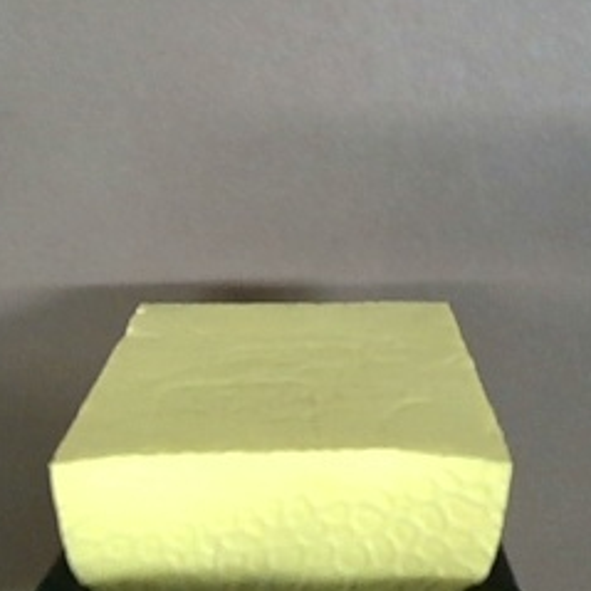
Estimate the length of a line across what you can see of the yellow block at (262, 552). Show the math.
Physical size ≈ 5.6 cm
Edges: (68, 552), (493, 552)
Size in pixels = 493 - 68 = 425 px
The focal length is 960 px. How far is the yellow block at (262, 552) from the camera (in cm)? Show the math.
Distance = focal length · physical size / size in pixels = 960 · 5.6 / 425 = 12.6 cm
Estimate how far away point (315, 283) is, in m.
0.223
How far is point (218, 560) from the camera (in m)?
0.125
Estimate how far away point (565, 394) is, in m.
0.243
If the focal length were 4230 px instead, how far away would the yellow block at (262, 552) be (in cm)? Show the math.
Distance = focal length · physical size / size in pixels = 4230 · 5.6 / 425 = 55.7 cm
